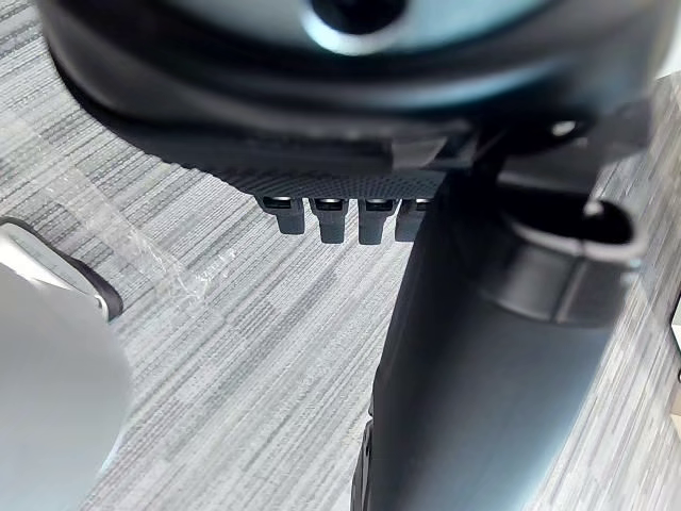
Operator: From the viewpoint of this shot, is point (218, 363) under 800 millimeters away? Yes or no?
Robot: yes
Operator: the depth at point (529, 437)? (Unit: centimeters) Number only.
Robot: 4.8
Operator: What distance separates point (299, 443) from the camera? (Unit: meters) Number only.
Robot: 0.622
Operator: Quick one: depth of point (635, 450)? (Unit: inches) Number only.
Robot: 51.2
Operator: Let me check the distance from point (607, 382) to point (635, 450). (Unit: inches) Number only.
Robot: 16.0
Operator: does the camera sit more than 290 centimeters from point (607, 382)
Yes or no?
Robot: no
